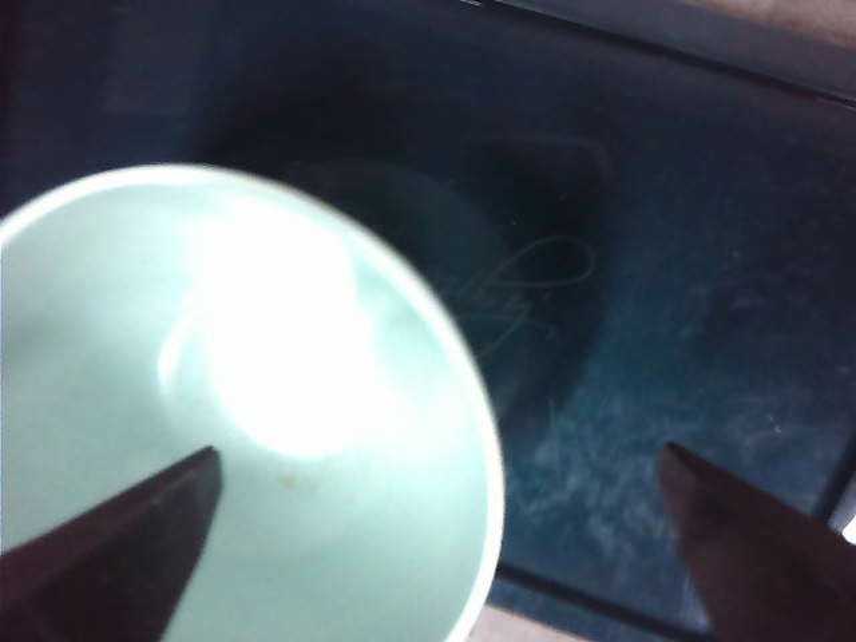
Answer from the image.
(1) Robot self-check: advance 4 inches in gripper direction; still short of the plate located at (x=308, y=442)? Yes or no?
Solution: No.
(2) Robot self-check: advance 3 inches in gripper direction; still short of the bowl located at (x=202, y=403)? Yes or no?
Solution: No.
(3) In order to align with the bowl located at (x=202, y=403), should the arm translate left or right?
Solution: Left.
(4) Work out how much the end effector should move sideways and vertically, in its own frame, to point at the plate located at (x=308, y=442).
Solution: Left 39 millimetres and down 25 millimetres.
